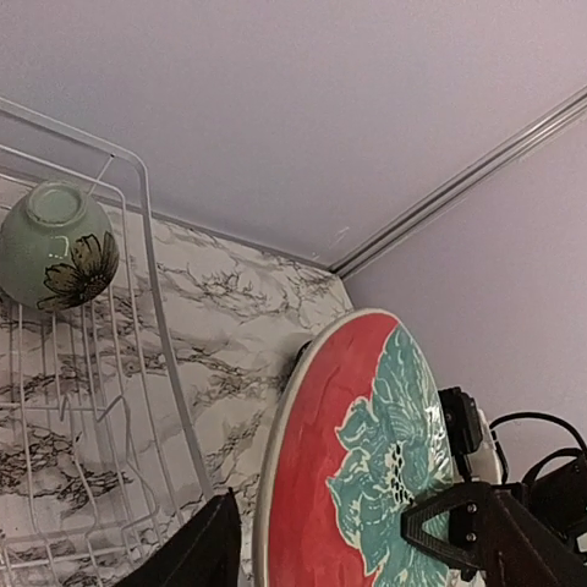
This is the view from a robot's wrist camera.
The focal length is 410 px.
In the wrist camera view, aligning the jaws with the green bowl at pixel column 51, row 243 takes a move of 0.227 meters left and 0.023 meters up.
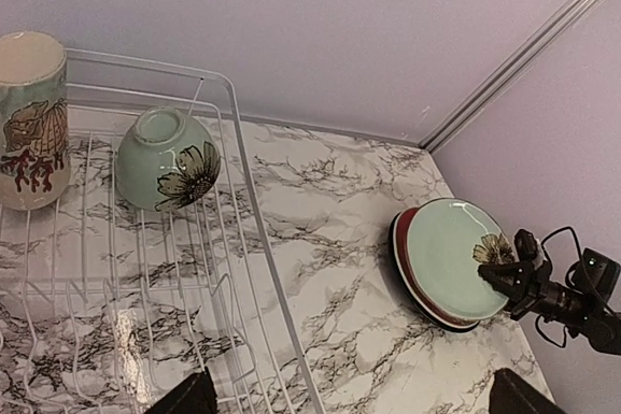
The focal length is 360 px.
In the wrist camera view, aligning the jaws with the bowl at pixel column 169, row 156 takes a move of 0.168 meters left and 0.000 meters up.
